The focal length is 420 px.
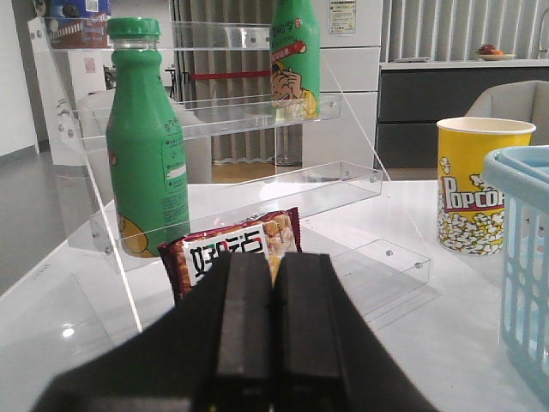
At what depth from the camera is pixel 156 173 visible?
1.194 ft

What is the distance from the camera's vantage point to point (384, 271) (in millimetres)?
555

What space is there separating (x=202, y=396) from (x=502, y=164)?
0.337 meters

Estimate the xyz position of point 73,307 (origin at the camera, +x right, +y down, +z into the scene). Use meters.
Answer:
(-0.233, 0.140, 0.491)

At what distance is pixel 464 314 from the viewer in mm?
461

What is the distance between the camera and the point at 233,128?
478 millimetres

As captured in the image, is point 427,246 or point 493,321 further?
point 427,246

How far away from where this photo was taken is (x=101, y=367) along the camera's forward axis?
0.209 feet

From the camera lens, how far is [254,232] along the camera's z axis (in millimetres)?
387

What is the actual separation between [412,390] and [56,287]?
563mm

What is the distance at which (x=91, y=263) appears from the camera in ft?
1.966

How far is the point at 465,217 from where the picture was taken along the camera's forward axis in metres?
0.575

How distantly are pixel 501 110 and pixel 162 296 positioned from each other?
5.132 ft

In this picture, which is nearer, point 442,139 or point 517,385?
point 517,385

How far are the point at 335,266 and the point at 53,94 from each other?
0.388m

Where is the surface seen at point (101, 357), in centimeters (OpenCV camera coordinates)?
(-2.7, 2.7, 6.7)

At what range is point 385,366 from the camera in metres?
0.072

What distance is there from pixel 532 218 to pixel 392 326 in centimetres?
19.0

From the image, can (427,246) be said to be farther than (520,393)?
Yes

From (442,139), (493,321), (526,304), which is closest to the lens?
(526,304)

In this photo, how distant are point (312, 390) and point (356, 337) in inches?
0.57

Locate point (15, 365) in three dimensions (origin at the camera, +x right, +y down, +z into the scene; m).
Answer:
(-0.244, 0.168, 0.399)

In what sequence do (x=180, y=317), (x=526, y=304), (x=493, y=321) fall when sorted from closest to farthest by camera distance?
(x=180, y=317) < (x=526, y=304) < (x=493, y=321)
